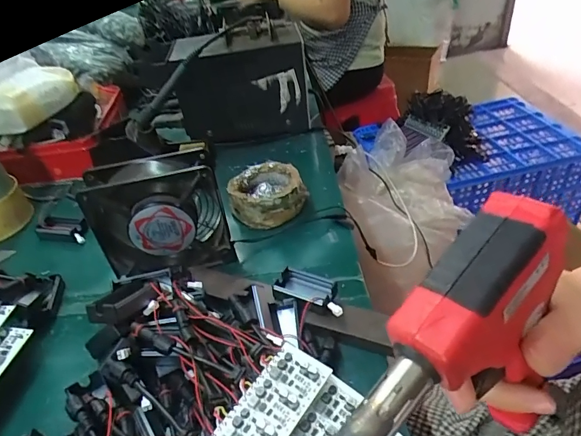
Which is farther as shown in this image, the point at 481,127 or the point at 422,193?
the point at 481,127

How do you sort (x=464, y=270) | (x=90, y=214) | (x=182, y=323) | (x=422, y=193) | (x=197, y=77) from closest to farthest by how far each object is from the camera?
(x=464, y=270)
(x=182, y=323)
(x=90, y=214)
(x=197, y=77)
(x=422, y=193)

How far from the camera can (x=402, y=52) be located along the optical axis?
81.61 inches

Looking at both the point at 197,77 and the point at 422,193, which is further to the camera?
the point at 422,193

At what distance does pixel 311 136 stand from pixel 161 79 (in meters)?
0.230

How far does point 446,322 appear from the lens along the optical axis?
144 mm

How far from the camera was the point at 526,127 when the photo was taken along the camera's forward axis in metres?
1.257

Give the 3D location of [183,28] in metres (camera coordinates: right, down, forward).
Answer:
(-0.210, -0.373, 0.824)

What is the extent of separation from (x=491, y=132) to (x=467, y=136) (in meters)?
0.228

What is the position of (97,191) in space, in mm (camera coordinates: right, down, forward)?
(-166, -23, 360)

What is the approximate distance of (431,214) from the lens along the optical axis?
79.3 centimetres

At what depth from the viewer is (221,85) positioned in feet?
1.873

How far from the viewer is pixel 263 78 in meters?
0.573

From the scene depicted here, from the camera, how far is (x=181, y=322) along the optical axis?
322 millimetres

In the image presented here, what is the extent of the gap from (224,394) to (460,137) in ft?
3.229

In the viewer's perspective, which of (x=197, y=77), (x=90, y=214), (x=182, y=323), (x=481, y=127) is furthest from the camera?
(x=481, y=127)

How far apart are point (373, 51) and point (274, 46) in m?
0.880

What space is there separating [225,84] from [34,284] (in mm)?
333

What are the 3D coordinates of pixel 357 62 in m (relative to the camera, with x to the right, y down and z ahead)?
(0.208, -0.481, 1.294)

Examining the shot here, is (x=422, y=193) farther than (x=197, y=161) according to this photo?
Yes

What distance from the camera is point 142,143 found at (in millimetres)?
543

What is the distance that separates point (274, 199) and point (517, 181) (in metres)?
0.905

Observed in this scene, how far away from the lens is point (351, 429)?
139mm
